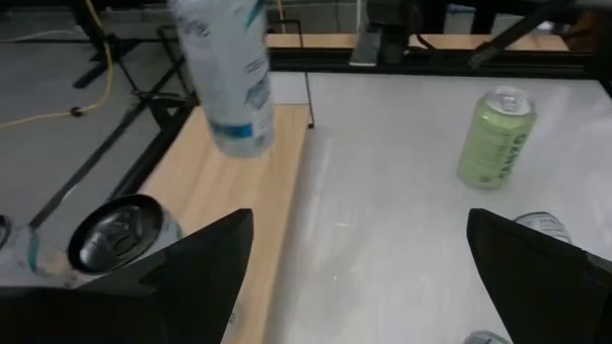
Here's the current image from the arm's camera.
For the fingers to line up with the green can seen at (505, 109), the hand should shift 18.5 centimeters to the right.
